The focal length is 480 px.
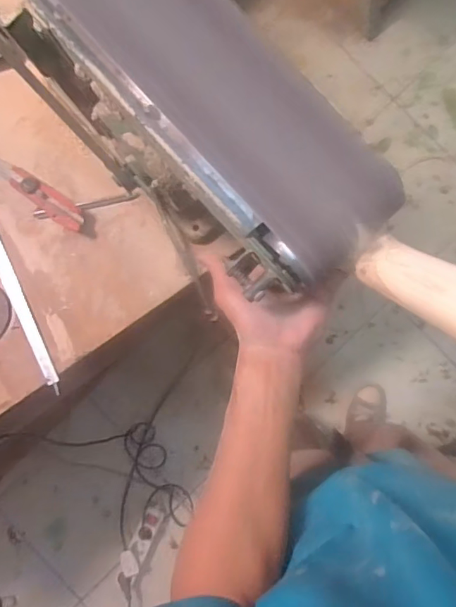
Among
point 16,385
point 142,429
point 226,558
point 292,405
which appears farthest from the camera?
point 142,429

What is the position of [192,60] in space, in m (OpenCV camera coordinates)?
(-0.028, -0.194, 0.390)

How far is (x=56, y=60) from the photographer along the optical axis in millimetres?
478

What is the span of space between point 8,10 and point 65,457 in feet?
3.734

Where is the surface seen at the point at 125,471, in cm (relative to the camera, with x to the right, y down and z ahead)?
(-28.6, 46.9, 133.4)

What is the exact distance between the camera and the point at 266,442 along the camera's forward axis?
1.335ft

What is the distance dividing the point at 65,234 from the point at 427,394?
1.063m

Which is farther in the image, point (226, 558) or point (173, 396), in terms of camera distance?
point (173, 396)

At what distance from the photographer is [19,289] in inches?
26.17

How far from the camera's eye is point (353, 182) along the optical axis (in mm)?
366

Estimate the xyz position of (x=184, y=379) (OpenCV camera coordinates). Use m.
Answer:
(-0.120, 0.210, 1.325)

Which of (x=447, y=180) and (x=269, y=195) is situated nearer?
(x=269, y=195)

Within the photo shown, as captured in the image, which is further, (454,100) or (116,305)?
(454,100)

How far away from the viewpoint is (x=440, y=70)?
134.9cm

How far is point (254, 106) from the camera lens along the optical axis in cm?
38.4

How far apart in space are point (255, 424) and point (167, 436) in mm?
966

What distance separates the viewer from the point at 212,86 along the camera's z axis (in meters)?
0.389

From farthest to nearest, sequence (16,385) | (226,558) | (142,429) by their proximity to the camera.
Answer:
(142,429), (16,385), (226,558)

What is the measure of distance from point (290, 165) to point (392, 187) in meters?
0.083

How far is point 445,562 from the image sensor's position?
29.5 centimetres

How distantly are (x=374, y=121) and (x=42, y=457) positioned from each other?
4.259 ft

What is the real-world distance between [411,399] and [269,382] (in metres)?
1.025

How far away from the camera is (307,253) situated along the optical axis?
1.239 feet
